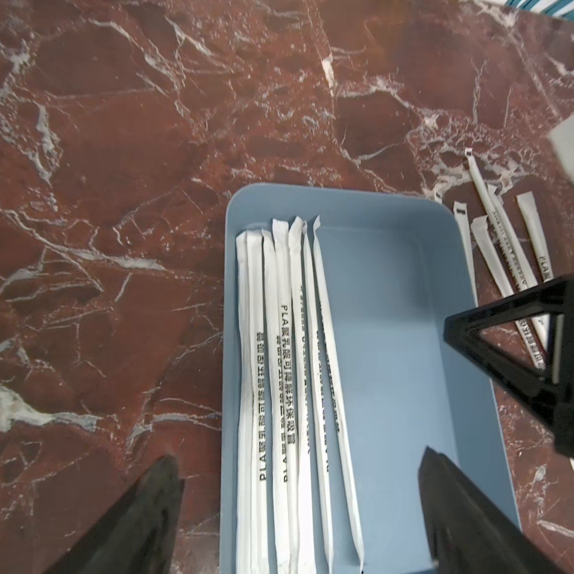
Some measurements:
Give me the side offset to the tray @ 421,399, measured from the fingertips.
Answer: right by 9.3 centimeters
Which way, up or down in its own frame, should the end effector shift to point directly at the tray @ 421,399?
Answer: down
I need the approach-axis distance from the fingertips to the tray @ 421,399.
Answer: about 12.3 centimeters
